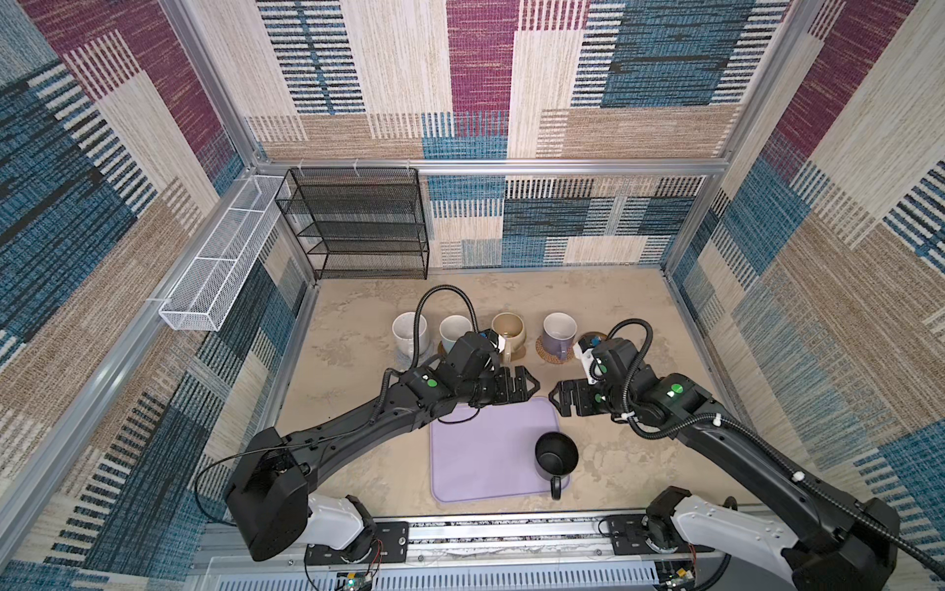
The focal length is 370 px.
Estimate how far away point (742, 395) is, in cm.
94.3
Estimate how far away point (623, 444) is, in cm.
86.9
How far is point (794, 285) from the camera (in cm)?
77.6
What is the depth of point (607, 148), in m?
0.950
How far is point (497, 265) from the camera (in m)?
1.261
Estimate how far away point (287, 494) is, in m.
0.398
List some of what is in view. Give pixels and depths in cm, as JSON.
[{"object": "black wire shelf rack", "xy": [348, 223], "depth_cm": 111.5}, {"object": "white wire mesh basket", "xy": [234, 241], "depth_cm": 81.4}, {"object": "black mug", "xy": [556, 454], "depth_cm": 83.8}, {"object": "aluminium front rail", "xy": [562, 550], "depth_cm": 74.0}]
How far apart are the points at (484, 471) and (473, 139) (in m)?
0.783
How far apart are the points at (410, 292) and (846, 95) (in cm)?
105.3
